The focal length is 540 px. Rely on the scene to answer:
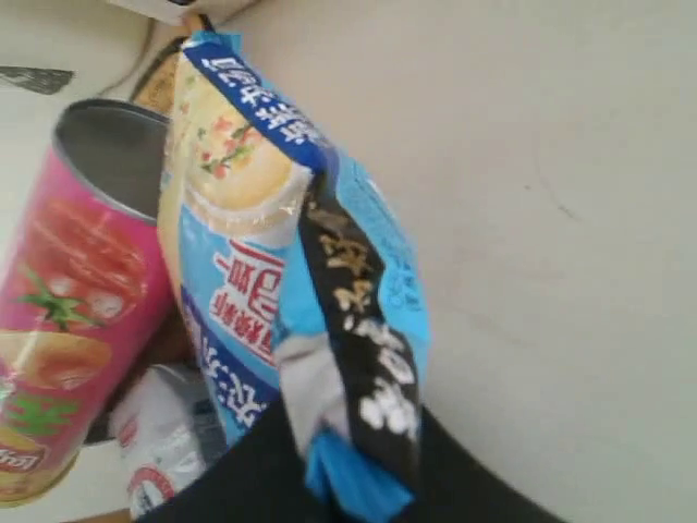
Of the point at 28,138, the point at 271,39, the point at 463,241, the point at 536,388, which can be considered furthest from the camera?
the point at 28,138

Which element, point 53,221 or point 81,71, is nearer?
point 53,221

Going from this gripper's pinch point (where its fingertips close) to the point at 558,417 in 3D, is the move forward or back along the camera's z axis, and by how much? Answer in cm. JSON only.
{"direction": "forward", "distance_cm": 3.9}

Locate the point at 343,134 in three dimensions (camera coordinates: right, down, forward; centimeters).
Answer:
(-0.2, -4.5, 23.8)

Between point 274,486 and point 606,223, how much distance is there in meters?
0.12

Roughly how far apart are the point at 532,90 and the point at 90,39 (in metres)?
0.33

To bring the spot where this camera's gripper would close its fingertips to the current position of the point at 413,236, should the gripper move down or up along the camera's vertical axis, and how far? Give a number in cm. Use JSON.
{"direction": "up", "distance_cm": 3.2}

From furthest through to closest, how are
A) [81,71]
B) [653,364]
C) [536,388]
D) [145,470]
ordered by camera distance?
[81,71]
[145,470]
[536,388]
[653,364]

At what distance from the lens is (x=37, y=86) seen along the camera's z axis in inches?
16.73

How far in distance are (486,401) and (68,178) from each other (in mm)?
159

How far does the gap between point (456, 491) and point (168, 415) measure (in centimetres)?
19.0

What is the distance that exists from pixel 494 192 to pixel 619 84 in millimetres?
48

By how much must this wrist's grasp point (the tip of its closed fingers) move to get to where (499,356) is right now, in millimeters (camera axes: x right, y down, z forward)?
(49, 7, 54)

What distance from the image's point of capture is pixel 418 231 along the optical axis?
0.665ft

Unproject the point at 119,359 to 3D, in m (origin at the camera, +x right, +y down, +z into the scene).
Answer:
(-0.094, 0.050, 0.220)

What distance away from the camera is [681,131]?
142mm

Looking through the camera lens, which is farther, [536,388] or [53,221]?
[53,221]

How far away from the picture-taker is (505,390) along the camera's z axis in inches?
6.76

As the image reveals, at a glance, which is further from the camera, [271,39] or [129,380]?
[271,39]

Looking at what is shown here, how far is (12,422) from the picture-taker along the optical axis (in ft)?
0.73

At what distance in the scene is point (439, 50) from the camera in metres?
0.20

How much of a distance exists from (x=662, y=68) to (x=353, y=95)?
0.12m

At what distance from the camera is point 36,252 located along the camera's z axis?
195 millimetres

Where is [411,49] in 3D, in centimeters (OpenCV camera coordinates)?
(2.5, -7.4, 21.3)

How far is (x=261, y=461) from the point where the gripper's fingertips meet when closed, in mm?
50

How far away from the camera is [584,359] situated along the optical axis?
15.5cm

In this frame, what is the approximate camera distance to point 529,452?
0.16 meters
